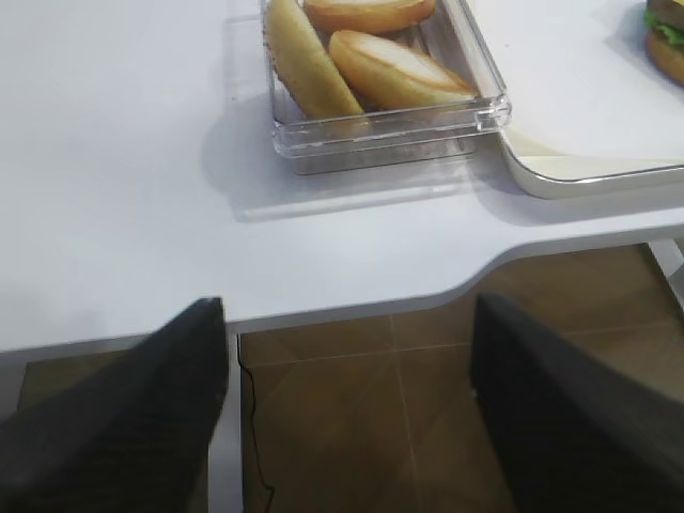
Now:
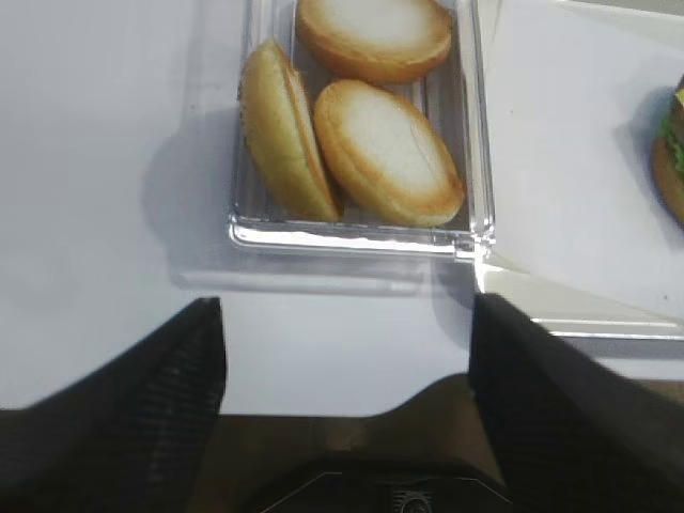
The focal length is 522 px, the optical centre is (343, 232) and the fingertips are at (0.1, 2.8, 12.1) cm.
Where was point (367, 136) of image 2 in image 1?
[375, 51]
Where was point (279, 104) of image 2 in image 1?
[295, 15]
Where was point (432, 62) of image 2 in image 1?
[420, 6]
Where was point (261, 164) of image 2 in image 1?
[289, 74]
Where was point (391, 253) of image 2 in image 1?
[422, 142]
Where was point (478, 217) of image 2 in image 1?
[491, 94]
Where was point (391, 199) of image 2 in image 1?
[406, 78]
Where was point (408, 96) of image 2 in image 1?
[408, 43]
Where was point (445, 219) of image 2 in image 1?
[461, 98]
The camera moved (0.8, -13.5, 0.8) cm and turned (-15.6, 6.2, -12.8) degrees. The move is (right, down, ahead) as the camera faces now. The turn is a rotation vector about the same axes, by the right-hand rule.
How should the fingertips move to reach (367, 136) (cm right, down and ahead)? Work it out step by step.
Match in image 1: (375, 51)
Lens distortion: small
Corrected for the turn = (375, 51) rotated by (15.6, -6.2, 12.8) degrees = (381, -120)
Disparity in y = -120 − 136 = -256 px
Pixels from centre = -120 − 232 = -352 px
Depth = (focal length × move down − pixels from centre × move ahead) ÷ disparity = (522 × (-13.5) − (-352) × 0.8) ÷ (-256) = (-7047 − (-281.6)) ÷ (-256) = -6765.4 ÷ (-256) = 26.4 cm
Right of the camera = (x − centre x) × depth ÷ focal length = (367 − 343) × 26.4 ÷ 522 = 1.2 cm
Down from the camera = (y − centre y) × depth ÷ focal length = (136 − 232) × 26.4 ÷ 522 = -4.9 cm
From the fingertips = (right, down, depth) − fingertips = (1.2, -4.9, 26.4) − (0.1, 2.8, 12.1) = (1.1, -7.7, 14.3) cm
Between the fingers? no
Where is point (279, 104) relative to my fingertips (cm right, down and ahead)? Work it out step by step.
Match in image 1: (295, 15)
Lens distortion: small
Corrected for the turn = (295, 15) rotated by (15.6, -6.2, 12.8) degrees = (301, -195)
Disparity in y = -195 − 104 = -299 px
Pixels from centre = -195 − 232 = -427 px
Depth = (focal length × move down − pixels from centre × move ahead) ÷ disparity = (522 × (-13.5) − (-427) × 0.8) ÷ (-299) = (-7047 − (-341.6)) ÷ (-299) = -6705.4 ÷ (-299) = 22.4 cm
Right of the camera = (x − centre x) × depth ÷ focal length = (279 − 343) × 22.4 ÷ 522 = -2.7 cm
Down from the camera = (y − centre y) × depth ÷ focal length = (104 − 232) × 22.4 ÷ 522 = -5.5 cm
From the fingertips = (right, down, depth) − fingertips = (-2.7, -5.5, 22.4) − (0.1, 2.8, 12.1) = (-2.8, -8.3, 10.3) cm
Between the fingers? no
